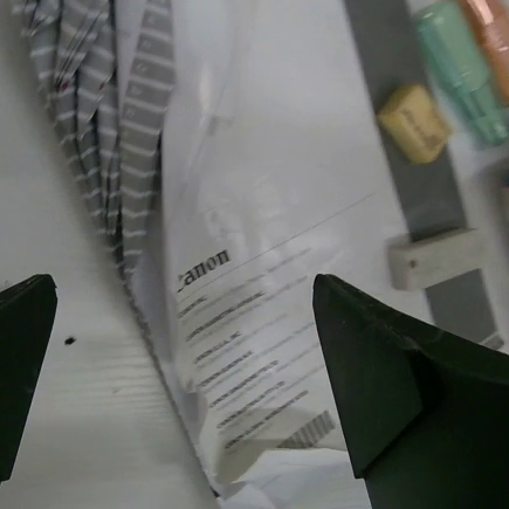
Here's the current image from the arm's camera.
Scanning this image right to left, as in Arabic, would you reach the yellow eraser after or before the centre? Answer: before
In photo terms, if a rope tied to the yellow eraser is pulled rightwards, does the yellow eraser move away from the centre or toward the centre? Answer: away from the centre
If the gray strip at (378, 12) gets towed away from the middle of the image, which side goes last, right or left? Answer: left
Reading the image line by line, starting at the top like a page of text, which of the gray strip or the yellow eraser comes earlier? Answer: the gray strip
